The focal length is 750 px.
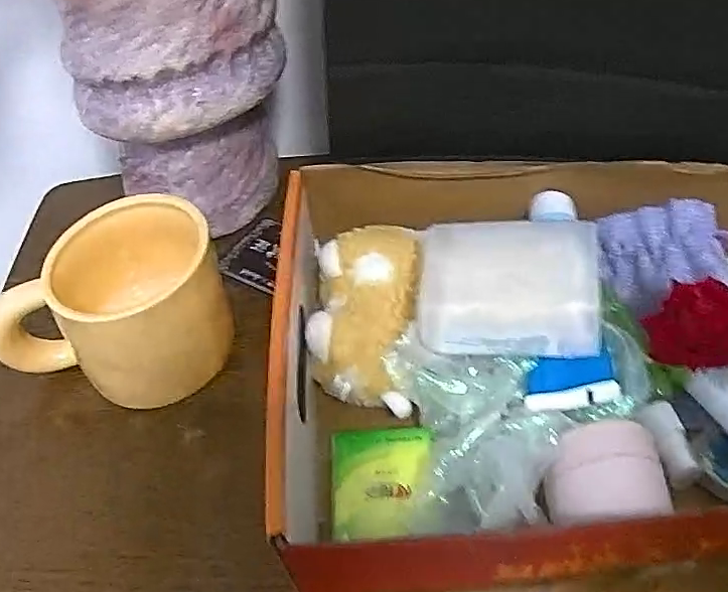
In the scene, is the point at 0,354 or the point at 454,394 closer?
the point at 454,394

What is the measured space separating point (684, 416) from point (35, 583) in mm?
346

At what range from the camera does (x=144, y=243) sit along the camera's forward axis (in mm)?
419

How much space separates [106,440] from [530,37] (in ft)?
1.012

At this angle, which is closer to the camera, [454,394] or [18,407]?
[454,394]

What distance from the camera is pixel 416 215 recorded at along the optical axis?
1.451 ft

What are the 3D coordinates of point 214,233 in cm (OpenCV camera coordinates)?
(-9.8, -4.2, 48.6)

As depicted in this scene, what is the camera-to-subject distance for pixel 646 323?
37.0cm

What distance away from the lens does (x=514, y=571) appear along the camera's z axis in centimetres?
30.0

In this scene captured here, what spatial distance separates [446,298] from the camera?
0.338 m

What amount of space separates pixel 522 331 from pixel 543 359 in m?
0.022

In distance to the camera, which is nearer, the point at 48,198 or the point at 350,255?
the point at 350,255

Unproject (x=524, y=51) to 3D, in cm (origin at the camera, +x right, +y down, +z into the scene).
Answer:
(8.0, -13.2, 38.2)

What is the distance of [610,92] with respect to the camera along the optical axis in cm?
39.4

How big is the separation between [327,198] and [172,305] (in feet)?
0.384

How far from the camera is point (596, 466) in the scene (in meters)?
0.296

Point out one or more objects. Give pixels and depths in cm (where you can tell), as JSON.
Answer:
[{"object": "green packet", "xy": [383, 484], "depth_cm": 33.5}, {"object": "yellow mug", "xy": [131, 303]}, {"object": "orange cardboard box", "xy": [604, 555], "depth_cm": 29.2}, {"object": "pink jar", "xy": [609, 471], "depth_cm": 29.4}, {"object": "clear pouch", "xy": [508, 288]}, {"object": "plush toy", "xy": [362, 318], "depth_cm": 36.4}]

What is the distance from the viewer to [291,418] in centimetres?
32.4
